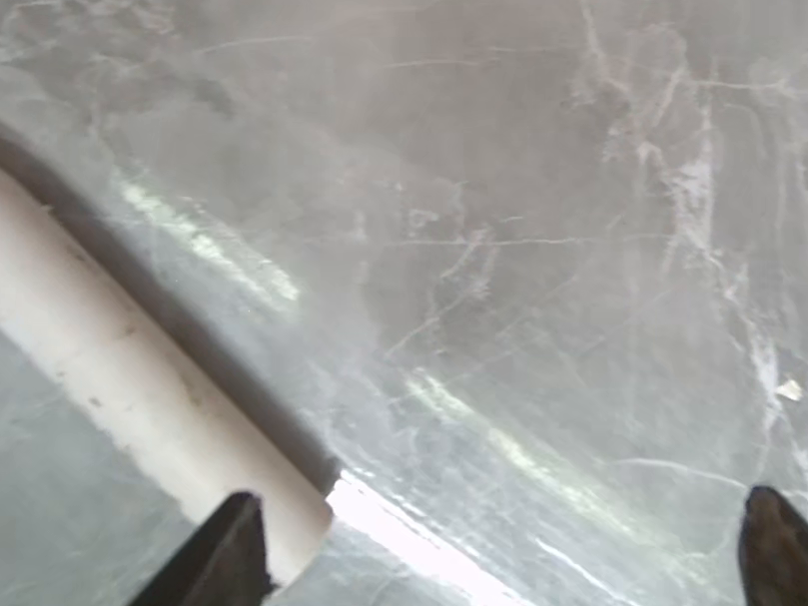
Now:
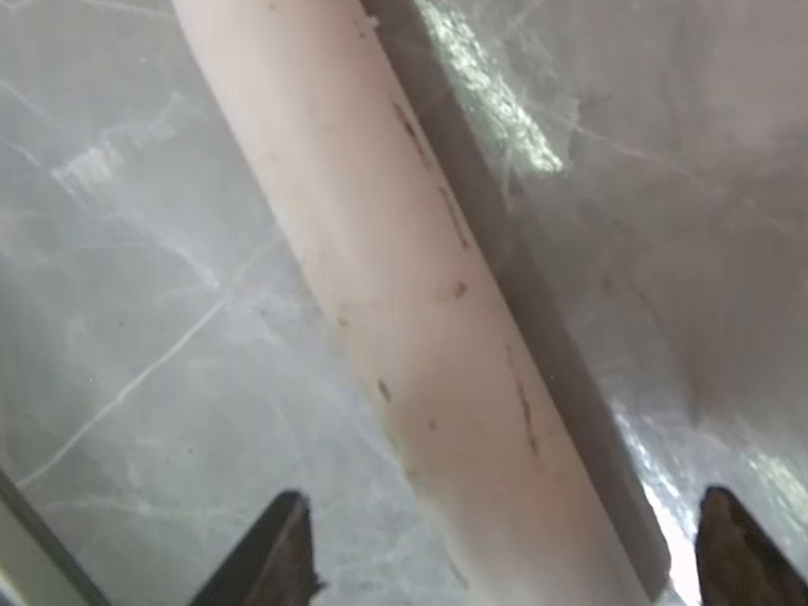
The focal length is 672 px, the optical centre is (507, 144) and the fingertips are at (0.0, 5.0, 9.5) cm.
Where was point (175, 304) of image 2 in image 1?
out of view
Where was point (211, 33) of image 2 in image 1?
out of view
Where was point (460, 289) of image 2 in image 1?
[130, 330]
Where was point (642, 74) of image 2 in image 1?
[214, 189]
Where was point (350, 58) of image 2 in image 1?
[33, 229]
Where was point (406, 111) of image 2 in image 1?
[77, 248]
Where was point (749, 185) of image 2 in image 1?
[288, 226]
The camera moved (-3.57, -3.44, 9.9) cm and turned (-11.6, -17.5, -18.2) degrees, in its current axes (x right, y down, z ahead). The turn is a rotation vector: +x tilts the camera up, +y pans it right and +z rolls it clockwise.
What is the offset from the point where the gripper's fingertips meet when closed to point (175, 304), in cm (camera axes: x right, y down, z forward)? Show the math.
Match in image 1: out of view, so can't triangulate
Depth by eye ≈ 12.4 cm
Right of the camera ≈ -6.1 cm
Down from the camera ≈ 2.8 cm
From the fingertips = (right, down, depth) - fingertips = (-6.1, 2.8, 12.4) - (0.0, 5.0, 9.5) = (-6.1, -2.2, 2.9) cm
Would closing now pinch that exact spot? no
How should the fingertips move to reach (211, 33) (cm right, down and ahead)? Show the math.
Match in image 1: out of view, so can't triangulate
Depth by eye ≈ 8.9 cm
Right of the camera = (x - centre x) × depth / focal length = (211 - 507) × 8.9 / 672 = -3.9 cm
Down from the camera = (y - centre y) × depth / focal length = (33 - 144) × 8.9 / 672 = -1.5 cm
From the fingertips = (right, down, depth) - fingertips = (-3.9, -1.5, 8.9) - (0.0, 5.0, 9.5) = (-3.9, -6.5, -0.6) cm
Would closing now pinch that exact spot? no
